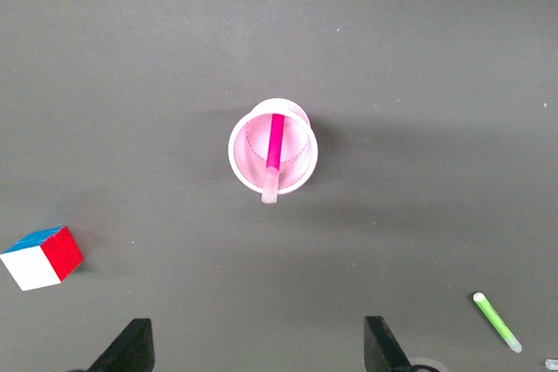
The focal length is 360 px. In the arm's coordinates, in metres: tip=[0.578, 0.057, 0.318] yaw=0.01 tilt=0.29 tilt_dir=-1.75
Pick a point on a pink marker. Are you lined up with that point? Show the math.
Pink marker: at (274, 154)
Where the gripper would land: (286, 170)
Offset right in the picture ≈ -0.012 m
Offset up in the picture ≈ 0.024 m
Picture right, in the arm's axes = (cos(yaw), sin(yaw)) = (cos(0.01), sin(0.01)) = (1.000, 0.010)
Picture up, in the arm's axes = (-sin(yaw), cos(yaw)) = (-0.010, 1.000)
Move = offset right · picture right + offset up · picture up = -0.012 · (1.000, 0.010) + 0.024 · (-0.010, 1.000) = (-0.012, 0.024) m
Target = tip + move = (0.578, 0.057) + (-0.012, 0.024) = (0.566, 0.081) m
Length of the move = √((-0.012)² + 0.024²) = 0.027 m
Lined up (within 0.02 m)? 0.027 ≥ 0.02, so no
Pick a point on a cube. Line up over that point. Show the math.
Cube: at (43, 258)
Where the gripper would land: (286, 170)
Offset right in the picture ≈ -0.325 m
Offset up in the picture ≈ -0.119 m
Picture right, in the arm's axes = (cos(yaw), sin(yaw)) = (cos(0.01), sin(0.01)) = (1.000, 0.010)
Picture up, in the arm's axes = (-sin(yaw), cos(yaw)) = (-0.010, 1.000)
Move = offset right · picture right + offset up · picture up = -0.325 · (1.000, 0.010) + (-0.119) · (-0.010, 1.000) = (-0.324, -0.122) m
Target = tip + move = (0.578, 0.057) + (-0.324, -0.122) = (0.254, -0.065) m
Length of the move = √((-0.324)² + (-0.122)²) = 0.346 m
Lined up before the move (within 0.02 m)? 0.346 ≥ 0.02, so no
